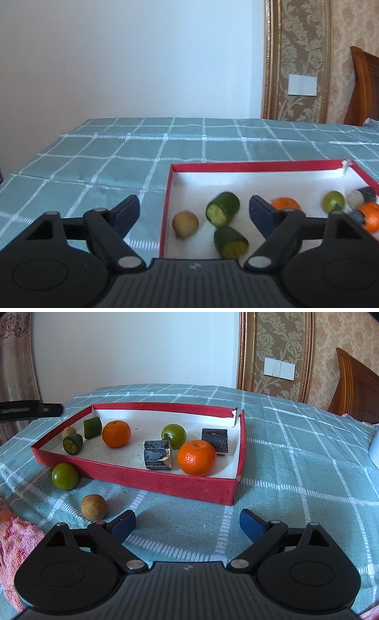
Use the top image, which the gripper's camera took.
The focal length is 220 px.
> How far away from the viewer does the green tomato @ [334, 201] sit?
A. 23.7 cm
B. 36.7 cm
A
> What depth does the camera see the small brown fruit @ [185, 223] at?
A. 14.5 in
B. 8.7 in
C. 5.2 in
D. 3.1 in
B
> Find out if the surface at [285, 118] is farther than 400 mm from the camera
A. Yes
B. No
A
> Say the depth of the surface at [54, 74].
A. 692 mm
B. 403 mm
A
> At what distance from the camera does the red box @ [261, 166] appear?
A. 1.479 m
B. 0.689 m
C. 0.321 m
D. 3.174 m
C
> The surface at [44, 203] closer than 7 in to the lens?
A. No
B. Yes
A
